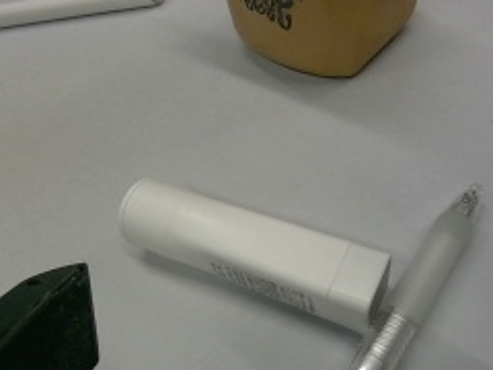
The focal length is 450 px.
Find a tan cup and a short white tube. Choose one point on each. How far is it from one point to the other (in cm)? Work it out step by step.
Tan cup: pixel (323, 31), depth ≈ 17.2 cm
Short white tube: pixel (249, 253), depth ≈ 13.1 cm
Gap in the image plane ≈ 9.0 cm
Depth gap = 17.2 − 13.1 = 4.1 cm
Distance = √(gap in the image plane² + depth gap²) = √(9.0² + 4.1²) = 9.9 cm
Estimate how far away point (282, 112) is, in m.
0.190
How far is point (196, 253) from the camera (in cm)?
13.9
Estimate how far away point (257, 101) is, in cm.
19.7
